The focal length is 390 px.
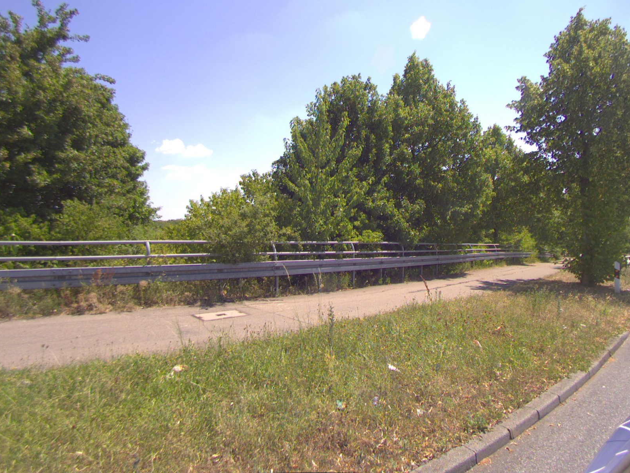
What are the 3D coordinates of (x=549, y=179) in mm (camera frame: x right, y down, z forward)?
(7093, -1665, 11742)

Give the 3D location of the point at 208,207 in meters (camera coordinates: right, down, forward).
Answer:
(-2.73, -0.71, 10.09)

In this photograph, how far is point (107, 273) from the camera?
21.9 ft

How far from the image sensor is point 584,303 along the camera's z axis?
8066 mm

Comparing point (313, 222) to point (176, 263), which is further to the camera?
point (313, 222)

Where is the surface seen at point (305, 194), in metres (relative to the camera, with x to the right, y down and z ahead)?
(-0.27, -1.19, 11.50)

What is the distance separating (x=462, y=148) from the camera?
14952mm

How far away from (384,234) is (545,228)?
25235 millimetres

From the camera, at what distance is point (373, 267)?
11001mm

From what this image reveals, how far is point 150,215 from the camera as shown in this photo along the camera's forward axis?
531 inches

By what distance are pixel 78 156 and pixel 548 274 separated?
52.6ft

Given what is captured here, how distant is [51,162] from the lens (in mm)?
8850

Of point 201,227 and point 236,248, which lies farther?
point 201,227

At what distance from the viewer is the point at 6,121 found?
8.90 meters

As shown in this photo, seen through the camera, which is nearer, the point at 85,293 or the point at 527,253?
the point at 85,293

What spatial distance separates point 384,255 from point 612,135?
23.6 ft

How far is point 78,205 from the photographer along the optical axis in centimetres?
848

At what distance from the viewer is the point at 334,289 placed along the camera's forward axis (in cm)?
982

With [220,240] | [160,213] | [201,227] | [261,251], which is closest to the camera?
[220,240]

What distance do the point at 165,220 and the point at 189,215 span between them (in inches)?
76.4

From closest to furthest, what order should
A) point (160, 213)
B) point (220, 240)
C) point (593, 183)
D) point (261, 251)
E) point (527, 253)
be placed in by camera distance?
point (220, 240)
point (261, 251)
point (593, 183)
point (160, 213)
point (527, 253)

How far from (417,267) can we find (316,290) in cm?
589

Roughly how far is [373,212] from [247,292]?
16.8 feet
